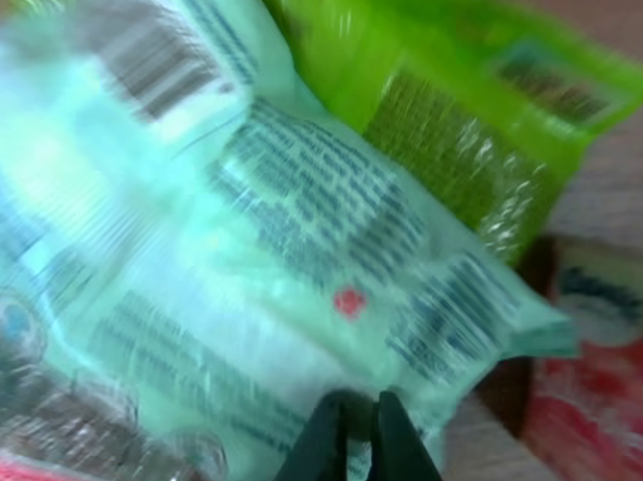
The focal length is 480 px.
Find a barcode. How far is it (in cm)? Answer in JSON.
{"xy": [161, 67], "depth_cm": 9.8}
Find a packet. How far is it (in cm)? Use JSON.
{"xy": [639, 411], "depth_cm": 12.0}
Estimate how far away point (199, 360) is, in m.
0.107
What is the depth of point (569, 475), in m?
0.143
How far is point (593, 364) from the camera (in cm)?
13.2
